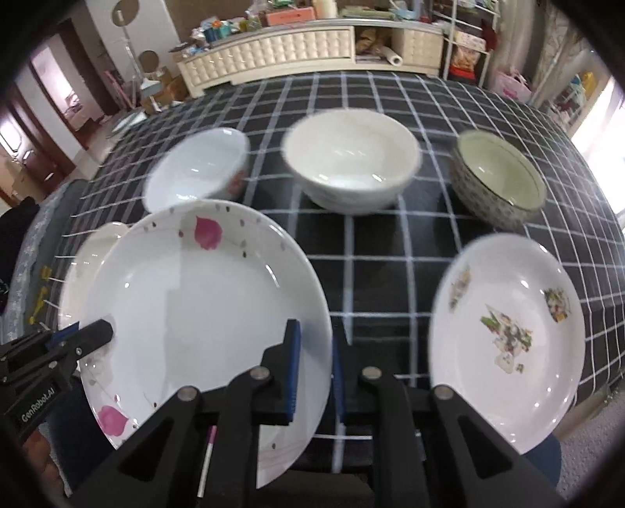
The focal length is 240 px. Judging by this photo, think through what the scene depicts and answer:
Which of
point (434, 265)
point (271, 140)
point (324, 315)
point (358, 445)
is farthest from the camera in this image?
point (271, 140)

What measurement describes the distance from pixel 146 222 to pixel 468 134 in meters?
0.29

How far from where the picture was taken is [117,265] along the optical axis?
0.461 feet

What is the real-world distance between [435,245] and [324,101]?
0.27 meters

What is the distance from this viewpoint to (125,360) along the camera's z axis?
4.94 inches

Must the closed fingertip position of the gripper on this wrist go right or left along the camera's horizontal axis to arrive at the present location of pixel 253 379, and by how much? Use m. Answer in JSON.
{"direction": "left", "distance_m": 0.021}

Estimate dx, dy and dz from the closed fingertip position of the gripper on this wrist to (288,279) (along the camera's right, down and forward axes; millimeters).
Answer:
(-16, -28, 6)

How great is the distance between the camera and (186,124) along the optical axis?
33.5cm

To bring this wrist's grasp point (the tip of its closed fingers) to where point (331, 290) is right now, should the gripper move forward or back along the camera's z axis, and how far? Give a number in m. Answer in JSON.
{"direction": "forward", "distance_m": 0.054}

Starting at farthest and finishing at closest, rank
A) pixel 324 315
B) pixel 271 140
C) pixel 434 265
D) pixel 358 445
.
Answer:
pixel 271 140 > pixel 434 265 > pixel 358 445 > pixel 324 315

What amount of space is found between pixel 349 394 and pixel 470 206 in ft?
0.61

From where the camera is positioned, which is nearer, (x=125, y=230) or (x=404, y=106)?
(x=125, y=230)

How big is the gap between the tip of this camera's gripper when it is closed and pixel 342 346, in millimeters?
38

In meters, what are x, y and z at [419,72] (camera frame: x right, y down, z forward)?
(0.718, -1.302, 1.099)

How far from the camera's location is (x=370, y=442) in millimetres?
131

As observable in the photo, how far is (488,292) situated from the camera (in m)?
0.16

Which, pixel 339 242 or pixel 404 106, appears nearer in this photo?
pixel 339 242

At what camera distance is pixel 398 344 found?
16.0cm

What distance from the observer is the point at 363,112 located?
0.621 feet

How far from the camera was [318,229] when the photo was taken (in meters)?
0.21

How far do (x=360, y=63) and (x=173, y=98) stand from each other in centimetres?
136.6

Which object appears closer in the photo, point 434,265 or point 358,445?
point 358,445

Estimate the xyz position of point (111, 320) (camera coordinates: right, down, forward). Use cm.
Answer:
(-15.7, 4.3, 13.3)

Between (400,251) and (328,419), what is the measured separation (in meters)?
0.14

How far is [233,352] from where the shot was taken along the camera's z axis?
0.13m

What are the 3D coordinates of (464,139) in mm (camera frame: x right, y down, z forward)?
(142, -119, 168)

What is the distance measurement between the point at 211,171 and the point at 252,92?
25.3 centimetres
